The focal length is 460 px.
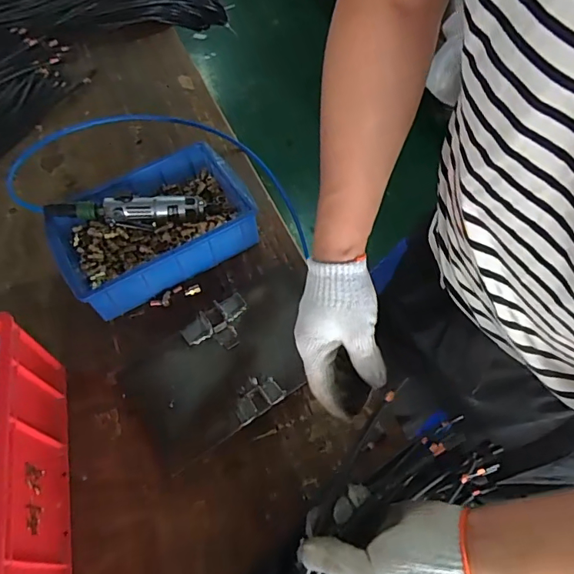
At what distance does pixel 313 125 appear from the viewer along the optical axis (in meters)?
1.986

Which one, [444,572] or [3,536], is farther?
[3,536]

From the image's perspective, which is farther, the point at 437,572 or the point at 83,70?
the point at 83,70

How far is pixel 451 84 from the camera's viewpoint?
37.4cm

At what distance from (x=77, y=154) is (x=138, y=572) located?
74.0cm

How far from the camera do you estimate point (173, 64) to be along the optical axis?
1064mm

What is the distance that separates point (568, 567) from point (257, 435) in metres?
0.362

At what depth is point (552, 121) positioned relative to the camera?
23.0 cm

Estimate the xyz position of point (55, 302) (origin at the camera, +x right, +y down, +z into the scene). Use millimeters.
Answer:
(-368, 25, 726)

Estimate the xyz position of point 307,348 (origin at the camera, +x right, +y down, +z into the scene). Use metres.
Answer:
(0.020, 0.059, 0.438)

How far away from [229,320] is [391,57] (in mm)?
409

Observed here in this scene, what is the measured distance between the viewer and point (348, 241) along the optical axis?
424 mm

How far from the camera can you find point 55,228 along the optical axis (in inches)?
28.04

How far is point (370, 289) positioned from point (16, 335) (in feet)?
1.427

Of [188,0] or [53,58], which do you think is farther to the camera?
[188,0]

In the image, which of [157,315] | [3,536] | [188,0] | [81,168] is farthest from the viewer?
[188,0]

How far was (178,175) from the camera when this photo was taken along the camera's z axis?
78.7cm

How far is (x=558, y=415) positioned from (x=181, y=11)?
1.220 meters

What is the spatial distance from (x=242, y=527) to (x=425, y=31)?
539 millimetres

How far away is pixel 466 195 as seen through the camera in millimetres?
308

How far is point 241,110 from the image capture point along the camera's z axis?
201.5 centimetres

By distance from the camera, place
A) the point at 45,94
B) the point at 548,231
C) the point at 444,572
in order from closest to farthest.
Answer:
the point at 548,231 < the point at 444,572 < the point at 45,94

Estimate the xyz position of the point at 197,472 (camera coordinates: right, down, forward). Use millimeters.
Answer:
(-109, 226, 556)
